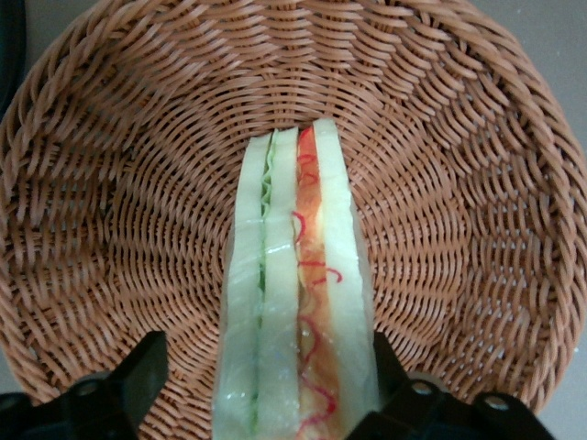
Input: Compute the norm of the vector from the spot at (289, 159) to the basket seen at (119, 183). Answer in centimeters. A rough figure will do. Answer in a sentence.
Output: Taking depth into account, the spot at (289, 159) and the basket seen at (119, 183) are 10 cm apart.
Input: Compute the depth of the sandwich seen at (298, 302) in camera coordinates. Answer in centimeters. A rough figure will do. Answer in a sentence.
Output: The distance from the camera to the sandwich seen at (298, 302) is 13 cm.
